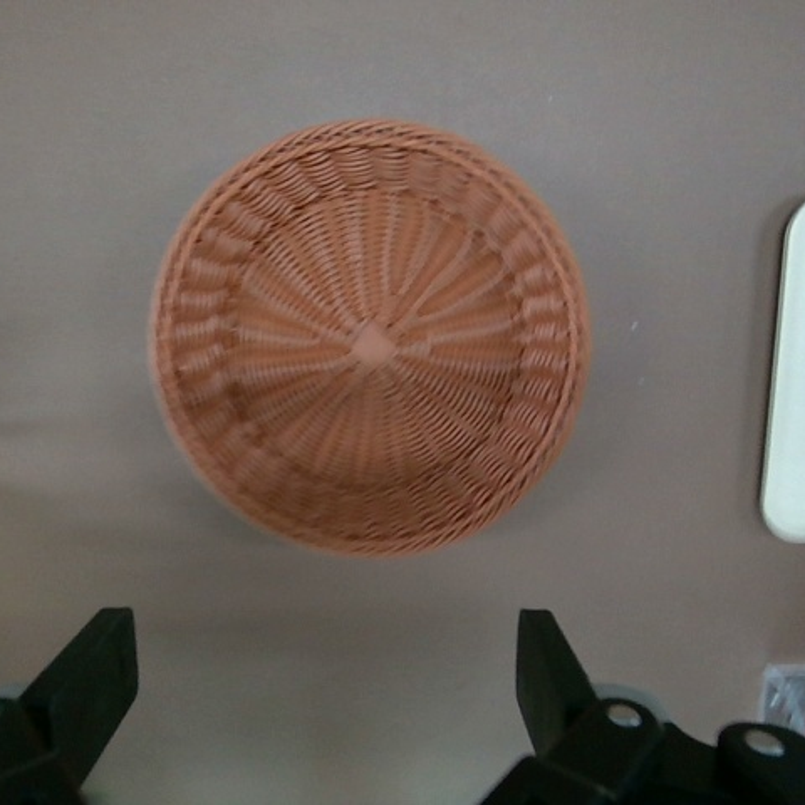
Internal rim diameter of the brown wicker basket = 11 in
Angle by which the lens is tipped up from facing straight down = 13 degrees
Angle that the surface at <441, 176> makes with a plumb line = 29 degrees
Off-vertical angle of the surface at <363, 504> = 33 degrees
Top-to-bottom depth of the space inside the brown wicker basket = 2 in
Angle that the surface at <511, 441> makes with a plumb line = 31 degrees
